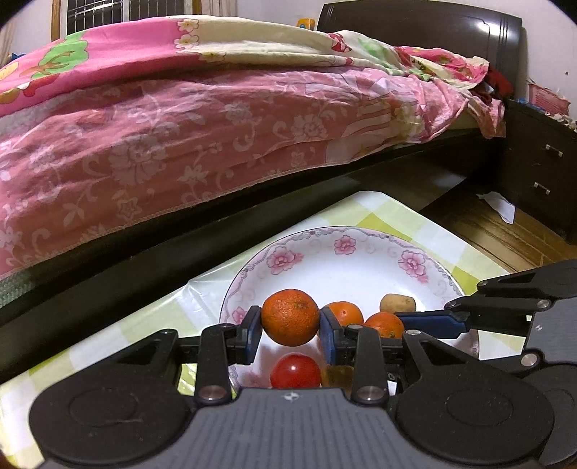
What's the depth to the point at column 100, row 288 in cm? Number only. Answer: 17.2
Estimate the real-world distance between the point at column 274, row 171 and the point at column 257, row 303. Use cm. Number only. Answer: 12.1
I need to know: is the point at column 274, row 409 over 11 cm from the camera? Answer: no
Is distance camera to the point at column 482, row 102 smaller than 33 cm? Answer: no
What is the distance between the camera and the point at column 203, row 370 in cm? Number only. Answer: 7.1
